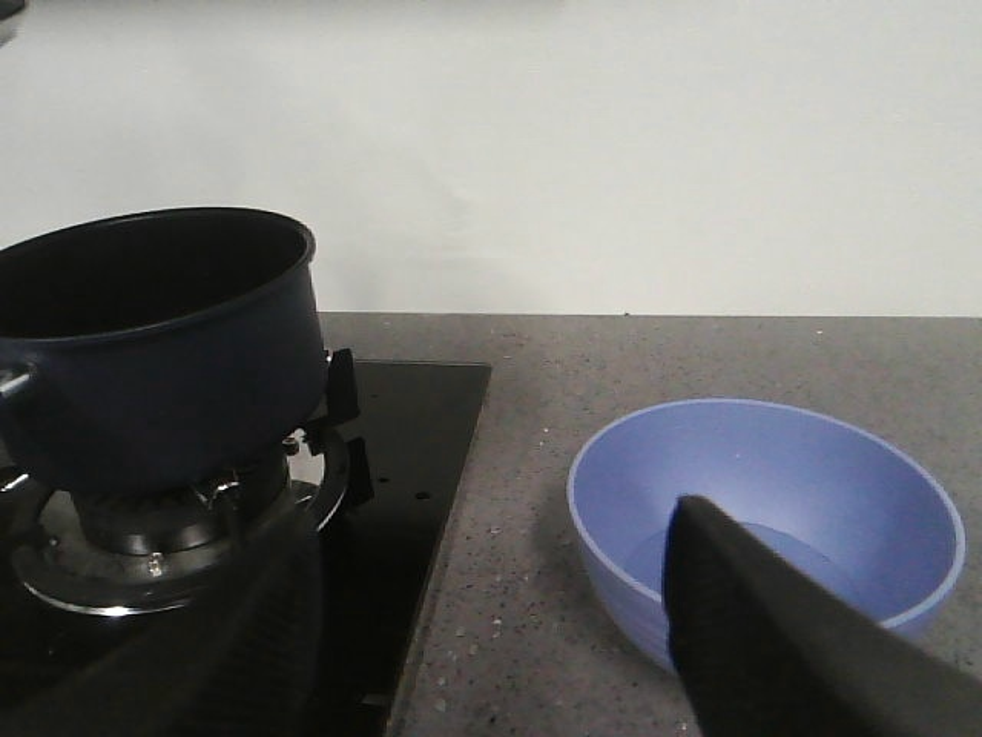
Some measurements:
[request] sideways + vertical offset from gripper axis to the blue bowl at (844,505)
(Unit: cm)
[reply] right 16.0 cm, then down 11.5 cm
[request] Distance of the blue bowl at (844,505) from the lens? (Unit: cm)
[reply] about 34.4 cm
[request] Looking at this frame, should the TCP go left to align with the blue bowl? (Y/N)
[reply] N
